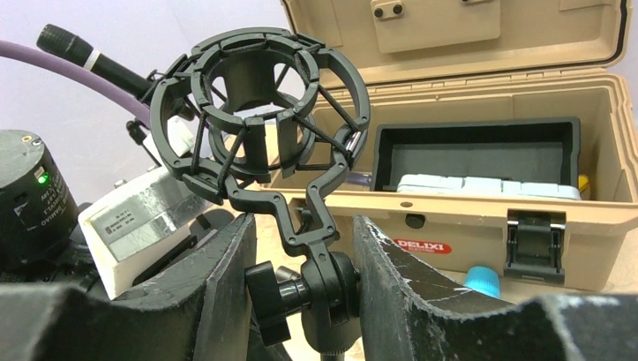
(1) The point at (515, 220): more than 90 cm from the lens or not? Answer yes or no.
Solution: No.
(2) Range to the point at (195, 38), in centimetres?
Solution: 95.3 cm.
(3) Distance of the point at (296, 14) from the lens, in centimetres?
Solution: 60.6 cm.
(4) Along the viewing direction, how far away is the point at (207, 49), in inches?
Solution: 6.3 in.
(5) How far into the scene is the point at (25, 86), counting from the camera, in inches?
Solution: 27.0 in.
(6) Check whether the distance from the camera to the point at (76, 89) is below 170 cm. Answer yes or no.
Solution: Yes.
